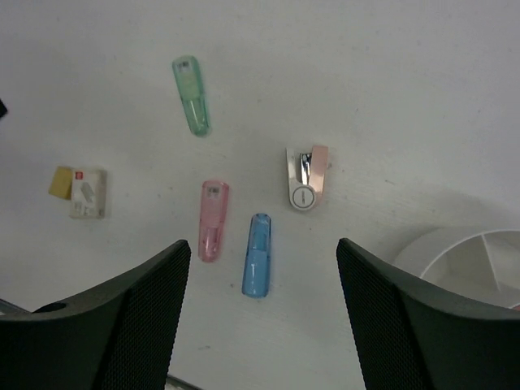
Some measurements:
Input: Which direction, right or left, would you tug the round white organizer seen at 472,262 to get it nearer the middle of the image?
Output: Left.
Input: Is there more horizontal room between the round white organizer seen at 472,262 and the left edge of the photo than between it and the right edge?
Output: Yes.
